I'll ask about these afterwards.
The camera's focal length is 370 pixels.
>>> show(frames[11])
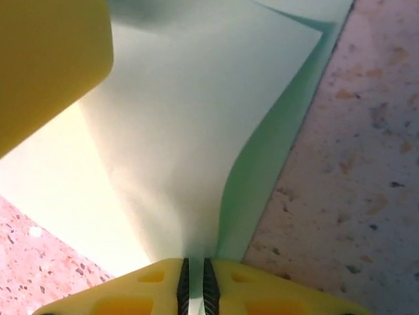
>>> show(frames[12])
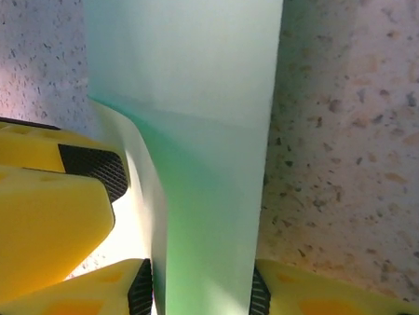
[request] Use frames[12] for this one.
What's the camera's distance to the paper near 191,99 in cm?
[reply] approximately 10.2 cm
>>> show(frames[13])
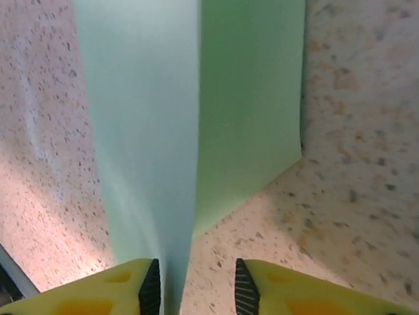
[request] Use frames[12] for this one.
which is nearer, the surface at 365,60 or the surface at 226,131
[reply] the surface at 365,60
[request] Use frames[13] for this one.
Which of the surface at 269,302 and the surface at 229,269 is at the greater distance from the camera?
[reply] the surface at 229,269
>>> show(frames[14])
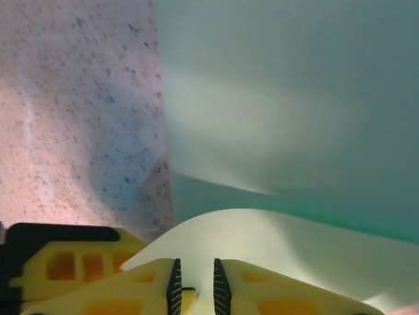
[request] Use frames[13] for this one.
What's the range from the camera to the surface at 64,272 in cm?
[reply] approximately 26.2 cm
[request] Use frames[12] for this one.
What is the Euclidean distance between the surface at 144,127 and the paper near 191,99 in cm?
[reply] approximately 2.6 cm
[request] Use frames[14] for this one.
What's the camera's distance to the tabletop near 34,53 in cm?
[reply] approximately 20.0 cm
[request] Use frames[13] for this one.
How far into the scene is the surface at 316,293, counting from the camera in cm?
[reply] approximately 7.2 cm
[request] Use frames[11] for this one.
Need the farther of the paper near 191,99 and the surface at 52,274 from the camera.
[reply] the surface at 52,274
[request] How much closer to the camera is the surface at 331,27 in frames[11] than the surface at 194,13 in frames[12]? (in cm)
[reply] 3.2 cm
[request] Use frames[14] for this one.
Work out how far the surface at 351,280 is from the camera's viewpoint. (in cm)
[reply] approximately 9.9 cm
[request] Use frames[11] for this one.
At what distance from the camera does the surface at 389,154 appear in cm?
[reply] approximately 6.5 cm
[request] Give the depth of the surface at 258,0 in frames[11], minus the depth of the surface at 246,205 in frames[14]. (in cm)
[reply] -5.6 cm
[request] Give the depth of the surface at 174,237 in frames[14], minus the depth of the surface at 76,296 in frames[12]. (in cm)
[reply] 6.5 cm
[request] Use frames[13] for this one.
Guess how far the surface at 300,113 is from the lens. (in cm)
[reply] approximately 8.8 cm
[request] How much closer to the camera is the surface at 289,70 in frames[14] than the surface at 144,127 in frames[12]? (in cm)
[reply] 2.3 cm
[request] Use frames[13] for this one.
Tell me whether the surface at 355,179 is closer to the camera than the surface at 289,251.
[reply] yep
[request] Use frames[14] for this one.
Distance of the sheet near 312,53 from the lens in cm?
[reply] approximately 9.2 cm
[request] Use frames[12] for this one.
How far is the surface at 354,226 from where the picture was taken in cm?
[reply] approximately 8.3 cm
